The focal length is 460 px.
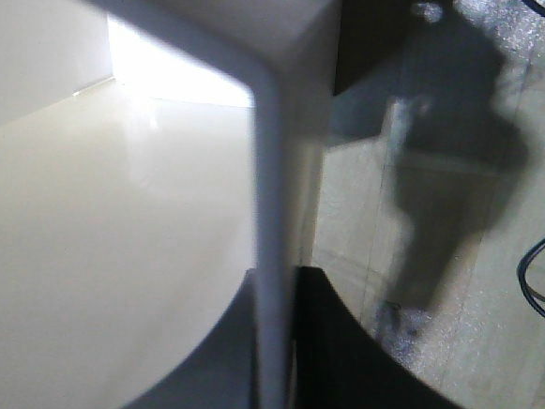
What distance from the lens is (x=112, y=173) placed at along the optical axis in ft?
1.25

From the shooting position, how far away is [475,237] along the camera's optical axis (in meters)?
0.66

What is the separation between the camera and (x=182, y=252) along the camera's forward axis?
0.29 m

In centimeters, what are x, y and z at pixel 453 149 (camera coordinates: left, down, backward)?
(-24.3, -7.4, -62.2)

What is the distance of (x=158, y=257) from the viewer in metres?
0.28

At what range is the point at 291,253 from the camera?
87 millimetres

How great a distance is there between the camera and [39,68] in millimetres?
431

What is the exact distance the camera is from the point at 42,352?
8.54 inches

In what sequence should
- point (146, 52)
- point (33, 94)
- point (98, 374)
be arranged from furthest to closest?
1. point (146, 52)
2. point (33, 94)
3. point (98, 374)

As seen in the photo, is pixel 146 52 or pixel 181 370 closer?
pixel 181 370

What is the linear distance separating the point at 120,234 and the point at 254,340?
240 millimetres

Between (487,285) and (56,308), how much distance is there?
24.13 inches

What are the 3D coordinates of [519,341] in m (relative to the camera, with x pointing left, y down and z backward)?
(-0.367, 0.205, -0.702)

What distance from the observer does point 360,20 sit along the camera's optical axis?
58.8 cm

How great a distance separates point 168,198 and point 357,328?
278 millimetres

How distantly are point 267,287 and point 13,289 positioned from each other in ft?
0.70

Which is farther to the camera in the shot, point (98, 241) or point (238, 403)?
point (98, 241)

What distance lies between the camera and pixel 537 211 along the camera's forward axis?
61.2 centimetres

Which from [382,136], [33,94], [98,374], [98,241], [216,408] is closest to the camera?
[216,408]

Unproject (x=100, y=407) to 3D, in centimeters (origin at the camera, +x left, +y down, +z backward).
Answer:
(6.9, 8.1, -19.4)

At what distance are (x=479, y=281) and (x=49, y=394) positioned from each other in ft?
2.06

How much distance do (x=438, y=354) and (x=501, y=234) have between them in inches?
9.24
